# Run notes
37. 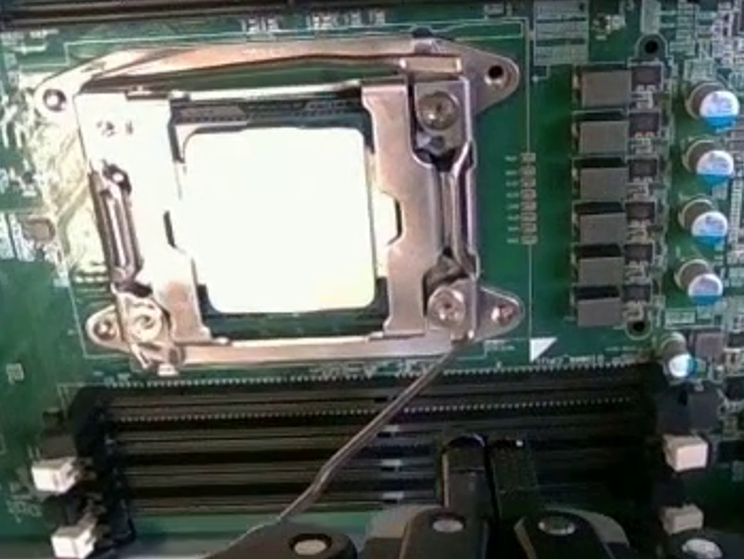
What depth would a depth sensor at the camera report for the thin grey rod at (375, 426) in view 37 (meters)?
0.201 meters.
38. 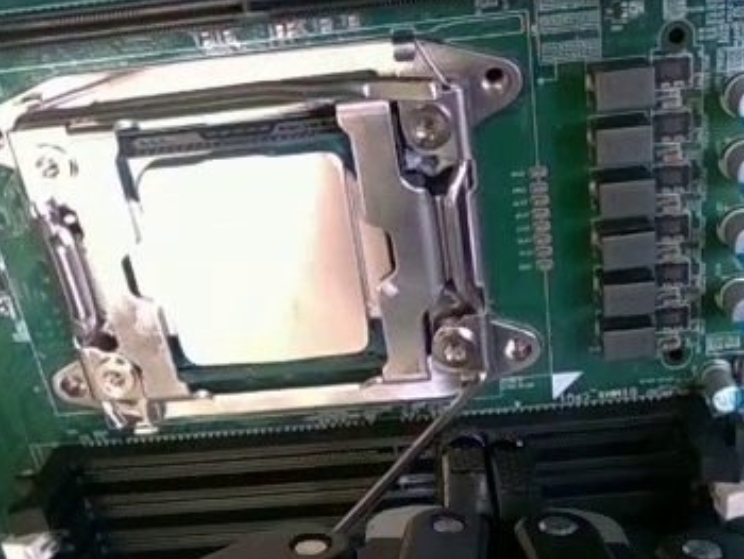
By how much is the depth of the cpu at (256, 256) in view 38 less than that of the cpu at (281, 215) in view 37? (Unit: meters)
0.024 meters.
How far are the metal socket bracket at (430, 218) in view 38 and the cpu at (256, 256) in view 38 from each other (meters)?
0.033 meters.
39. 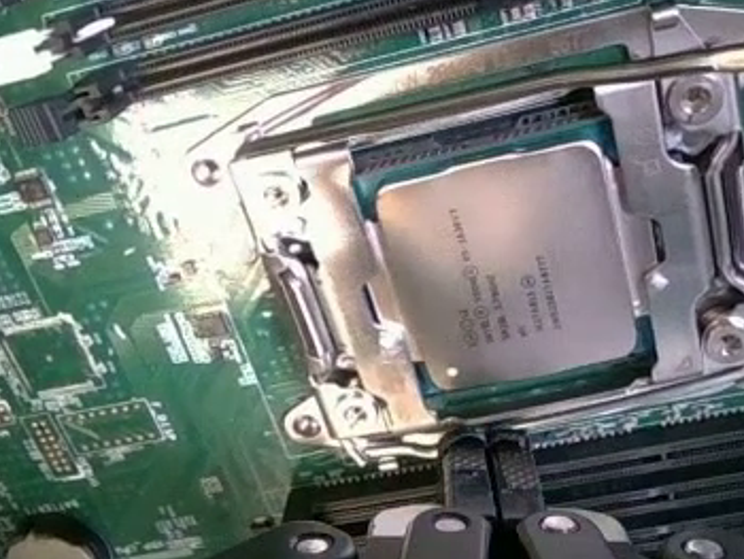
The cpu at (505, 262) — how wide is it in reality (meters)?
0.040 meters.
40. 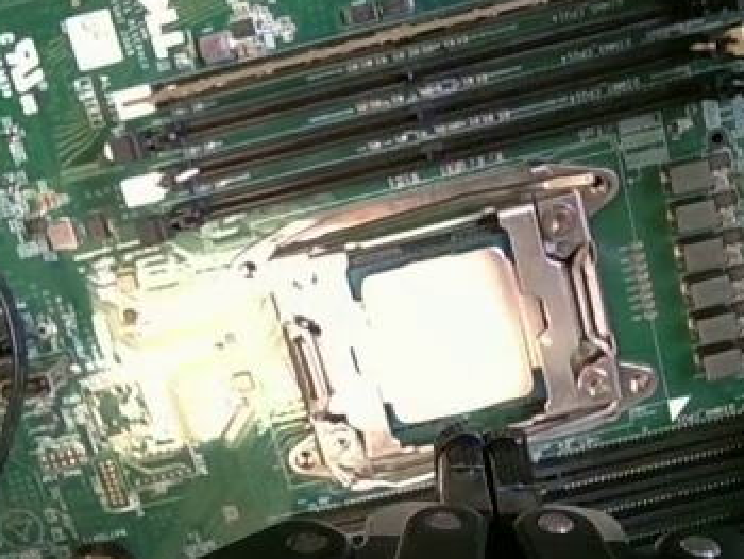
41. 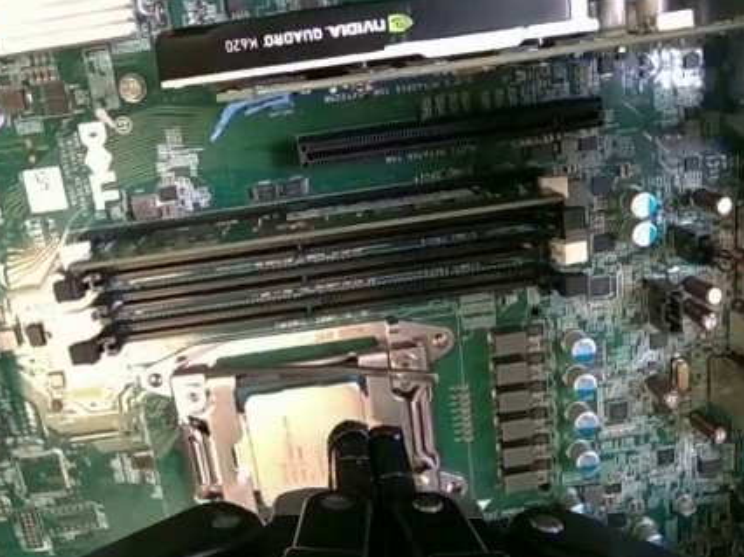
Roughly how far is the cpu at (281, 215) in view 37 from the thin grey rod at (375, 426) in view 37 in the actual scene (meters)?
0.059 meters.
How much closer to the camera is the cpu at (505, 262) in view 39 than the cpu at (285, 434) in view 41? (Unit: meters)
0.083 meters.
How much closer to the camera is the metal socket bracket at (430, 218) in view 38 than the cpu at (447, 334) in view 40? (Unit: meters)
0.063 meters.
